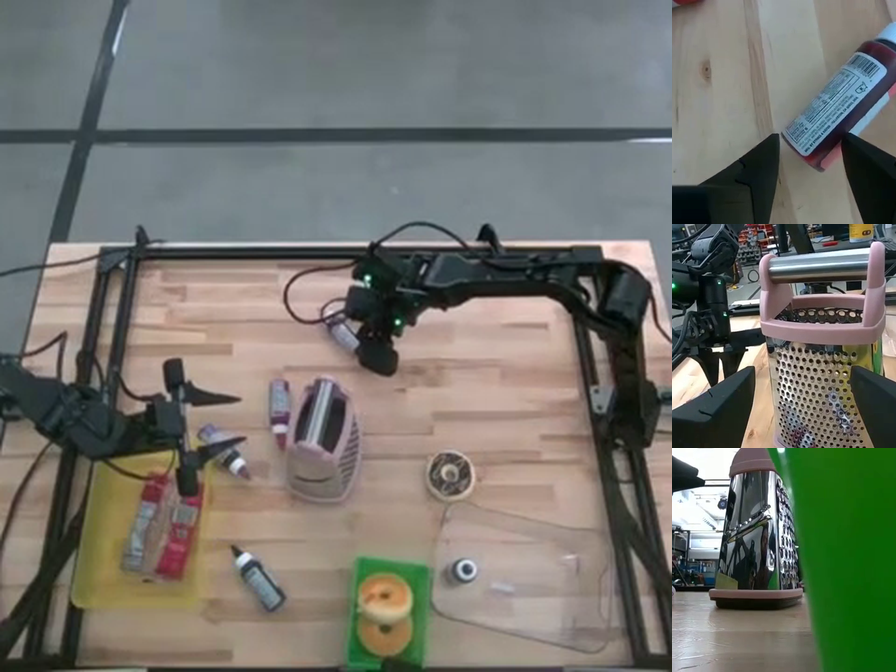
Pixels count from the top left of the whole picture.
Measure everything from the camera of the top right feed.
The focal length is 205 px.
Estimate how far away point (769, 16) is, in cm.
16.5
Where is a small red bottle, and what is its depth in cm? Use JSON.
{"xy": [851, 98], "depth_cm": 10.6}
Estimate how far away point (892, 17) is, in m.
0.150
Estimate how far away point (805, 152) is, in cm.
10.5
